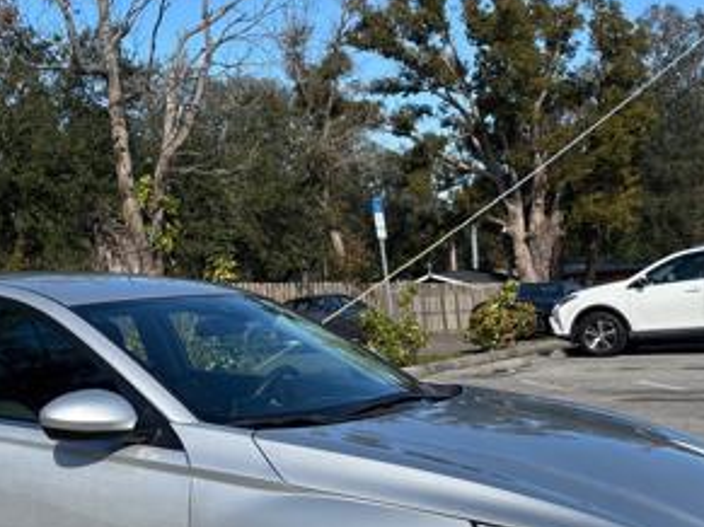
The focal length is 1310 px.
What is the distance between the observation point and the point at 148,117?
24693 millimetres

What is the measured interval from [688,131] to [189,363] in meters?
64.6

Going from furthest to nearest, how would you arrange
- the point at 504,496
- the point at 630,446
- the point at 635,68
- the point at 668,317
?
1. the point at 635,68
2. the point at 668,317
3. the point at 630,446
4. the point at 504,496

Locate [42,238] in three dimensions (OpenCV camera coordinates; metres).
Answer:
(-6.15, -0.53, 25.75)

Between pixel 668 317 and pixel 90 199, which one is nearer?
pixel 668 317

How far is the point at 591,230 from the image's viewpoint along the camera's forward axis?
2306 inches

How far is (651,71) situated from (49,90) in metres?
42.2

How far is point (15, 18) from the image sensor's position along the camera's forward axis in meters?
21.8

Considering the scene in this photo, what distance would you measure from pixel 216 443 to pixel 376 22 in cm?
4592

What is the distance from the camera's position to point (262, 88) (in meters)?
42.5

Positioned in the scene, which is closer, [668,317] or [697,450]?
[697,450]

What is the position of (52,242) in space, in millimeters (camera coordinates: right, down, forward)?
(-5947, -427, 25741)

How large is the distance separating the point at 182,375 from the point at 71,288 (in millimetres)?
697

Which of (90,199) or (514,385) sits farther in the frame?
(90,199)

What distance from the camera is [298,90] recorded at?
5469 centimetres

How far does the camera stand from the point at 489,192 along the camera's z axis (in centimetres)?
5146

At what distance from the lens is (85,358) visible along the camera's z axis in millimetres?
4234

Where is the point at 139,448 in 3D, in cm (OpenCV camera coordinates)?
(-64, 56, 392)

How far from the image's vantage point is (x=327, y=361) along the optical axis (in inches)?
190

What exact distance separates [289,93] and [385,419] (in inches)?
1995

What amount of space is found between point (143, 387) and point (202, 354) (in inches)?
19.0

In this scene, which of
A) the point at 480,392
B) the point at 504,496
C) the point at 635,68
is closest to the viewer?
the point at 504,496

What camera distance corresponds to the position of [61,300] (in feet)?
14.7
